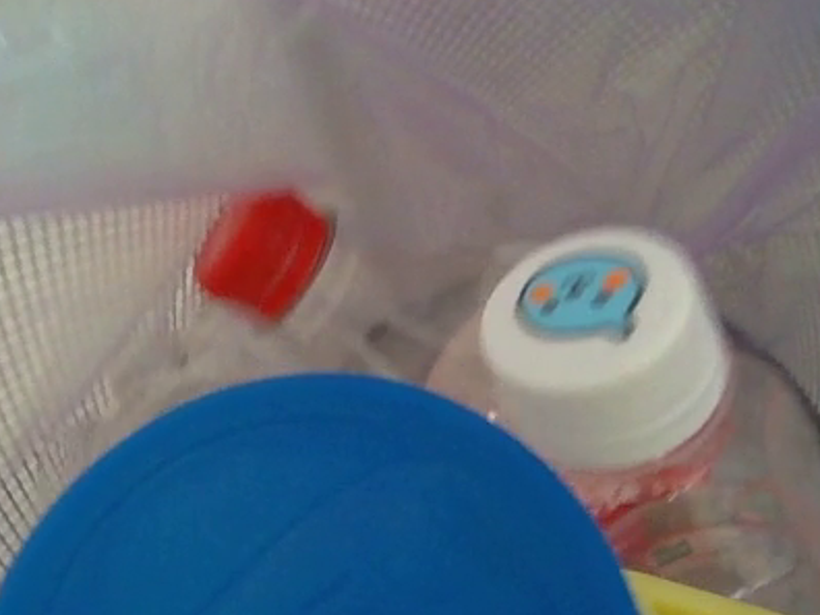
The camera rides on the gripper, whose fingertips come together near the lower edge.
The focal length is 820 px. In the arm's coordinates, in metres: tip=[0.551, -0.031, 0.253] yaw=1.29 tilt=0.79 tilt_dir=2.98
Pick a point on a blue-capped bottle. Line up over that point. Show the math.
Blue-capped bottle: at (307, 601)
Where the gripper would land: (357, 609)
Offset right in the picture: about 0.000 m
Offset up in the picture: about 0.002 m
Picture right, in the arm's axes = (cos(yaw), sin(yaw)) = (cos(1.29), sin(1.29)) = (0.277, 0.961)
Picture up, in the arm's axes = (-sin(yaw), cos(yaw)) = (-0.961, 0.277)
Move = offset right * picture right + offset up * picture up = 0.000 * (0.277, 0.961) + 0.002 * (-0.961, 0.277) = (-0.002, 0.001) m
Goal = tip + move = (0.551, -0.031) + (-0.002, 0.001) = (0.549, -0.030) m
Distance to move = sqrt((-0.002)^2 + 0.001^2) = 0.002 m
Already lined up (within 0.02 m)? 0.002 < 0.02, so yes
